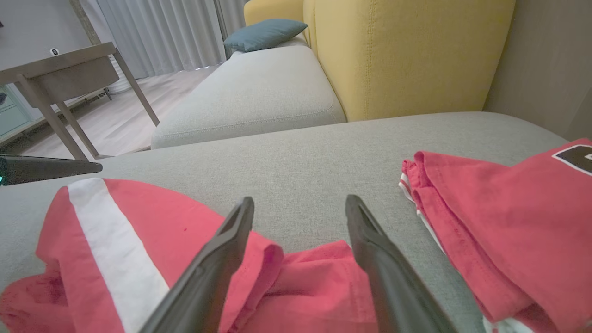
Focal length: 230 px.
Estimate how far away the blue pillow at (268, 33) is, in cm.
159.2
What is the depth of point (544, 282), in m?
0.133
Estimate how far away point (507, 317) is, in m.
0.132
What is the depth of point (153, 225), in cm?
20.1
